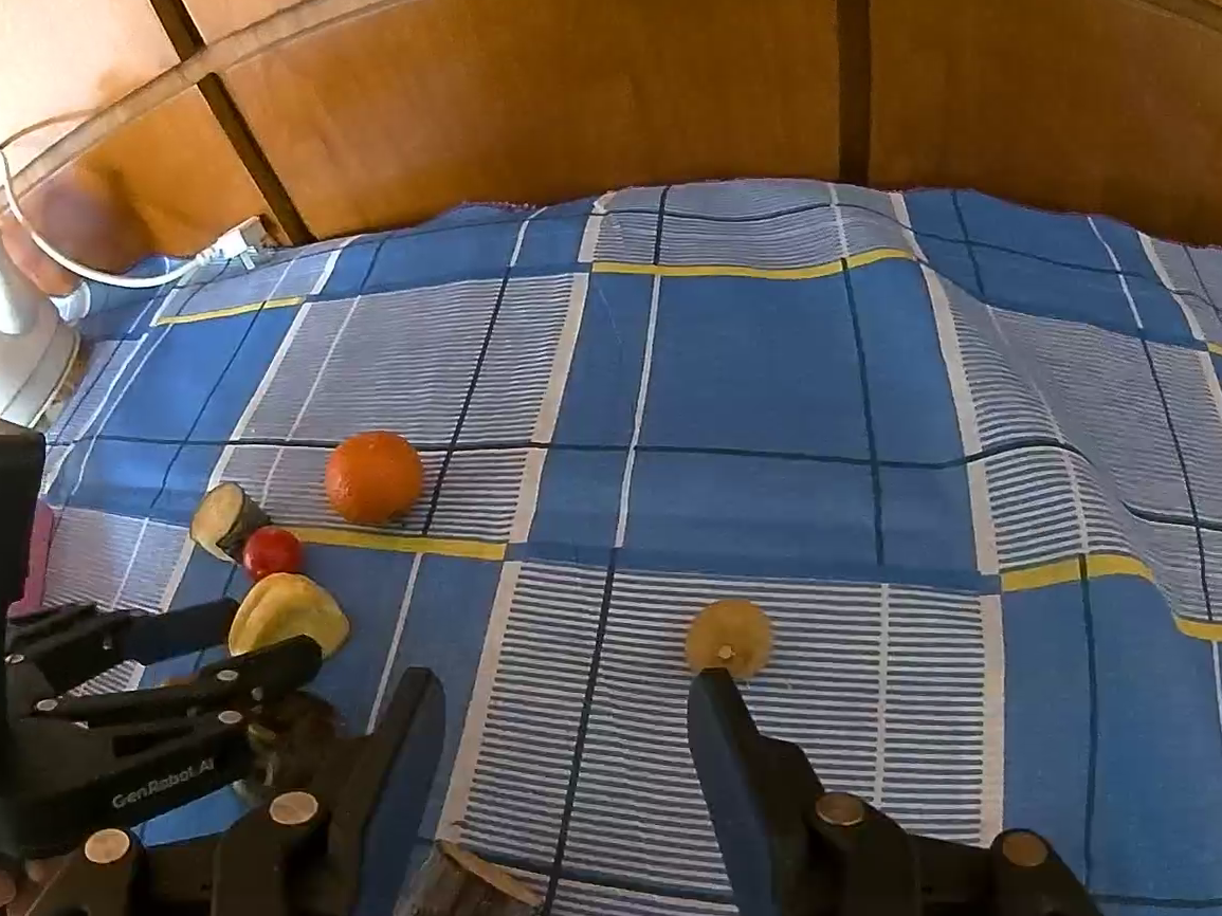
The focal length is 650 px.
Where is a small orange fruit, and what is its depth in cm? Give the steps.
Location: (376, 474)
Edge pixels: (374, 432), (374, 524)
Size in pixels = 524 - 432 = 92 px
Actual size ≈ 3.5 cm
Depth = focal length · actual size / size in pixels = 650 · 3.5 / 92 = 24.7 cm
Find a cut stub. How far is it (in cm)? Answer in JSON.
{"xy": [728, 637], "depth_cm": 18.3}
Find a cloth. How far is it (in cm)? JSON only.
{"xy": [1069, 502], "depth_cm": 16.8}
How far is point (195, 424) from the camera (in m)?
0.323
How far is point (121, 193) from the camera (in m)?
0.386
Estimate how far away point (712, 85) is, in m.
0.289
